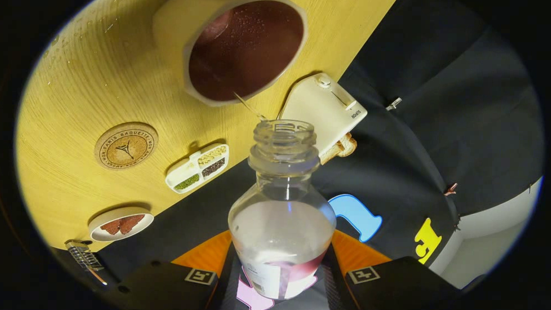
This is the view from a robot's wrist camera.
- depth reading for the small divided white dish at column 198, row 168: 322 mm
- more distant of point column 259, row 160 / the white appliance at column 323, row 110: The white appliance at column 323, row 110
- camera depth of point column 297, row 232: 85 mm
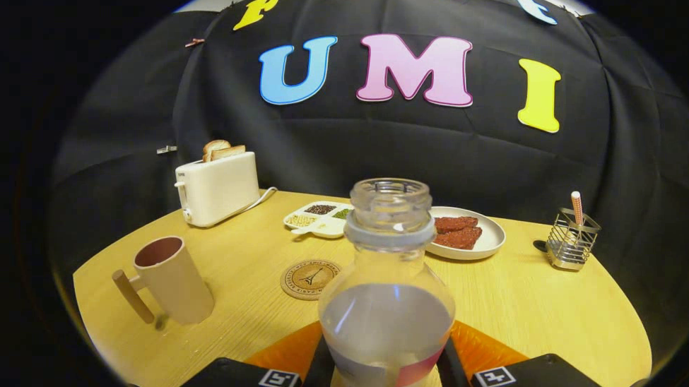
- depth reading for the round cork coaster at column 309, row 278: 291 mm
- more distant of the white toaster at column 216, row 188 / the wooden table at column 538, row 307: The white toaster
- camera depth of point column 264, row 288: 277 mm
